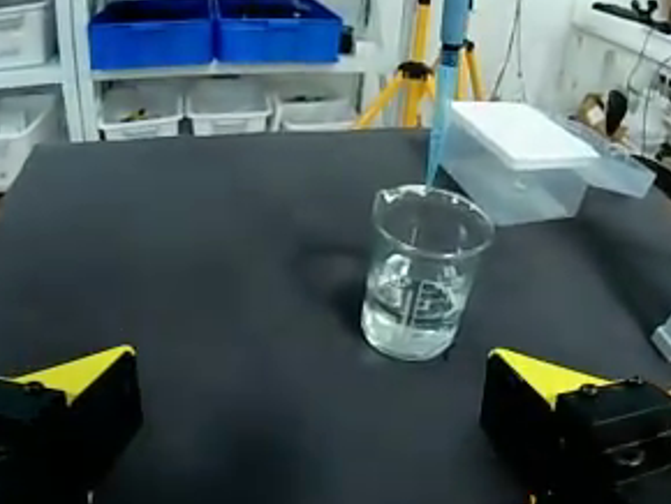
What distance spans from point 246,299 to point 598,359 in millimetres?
232

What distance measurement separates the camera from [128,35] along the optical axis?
1.343 metres

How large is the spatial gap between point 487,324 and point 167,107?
1.752 m

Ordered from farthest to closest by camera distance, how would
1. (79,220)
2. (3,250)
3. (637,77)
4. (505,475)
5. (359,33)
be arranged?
(637,77) → (359,33) → (79,220) → (3,250) → (505,475)

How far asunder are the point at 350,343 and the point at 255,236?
122 millimetres

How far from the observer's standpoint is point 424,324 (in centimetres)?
26.1

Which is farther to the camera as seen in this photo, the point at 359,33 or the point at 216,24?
the point at 359,33

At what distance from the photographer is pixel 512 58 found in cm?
232.1

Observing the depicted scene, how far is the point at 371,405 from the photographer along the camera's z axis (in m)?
0.251

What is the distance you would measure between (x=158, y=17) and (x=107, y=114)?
0.437 meters

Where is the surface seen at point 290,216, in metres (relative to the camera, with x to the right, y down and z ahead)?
(-0.036, -0.029, 0.392)

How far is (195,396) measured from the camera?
0.799ft

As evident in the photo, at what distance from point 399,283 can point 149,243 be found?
196 mm

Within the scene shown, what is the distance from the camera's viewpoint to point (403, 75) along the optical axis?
158.8 cm

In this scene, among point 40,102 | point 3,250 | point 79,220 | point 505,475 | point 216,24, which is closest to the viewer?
point 505,475

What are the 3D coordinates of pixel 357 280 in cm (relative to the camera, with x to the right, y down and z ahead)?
(1.5, 2.0, 33.3)

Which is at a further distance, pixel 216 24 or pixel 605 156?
pixel 216 24

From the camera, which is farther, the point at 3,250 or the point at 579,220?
the point at 579,220

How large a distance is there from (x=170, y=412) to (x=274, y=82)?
1.880m

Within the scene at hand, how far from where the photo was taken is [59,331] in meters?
0.262

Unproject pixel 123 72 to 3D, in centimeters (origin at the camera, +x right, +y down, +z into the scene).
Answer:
(-69.9, -57.5, 142.1)

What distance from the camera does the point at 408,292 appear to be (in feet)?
0.813

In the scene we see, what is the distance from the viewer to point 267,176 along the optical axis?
17.22 inches
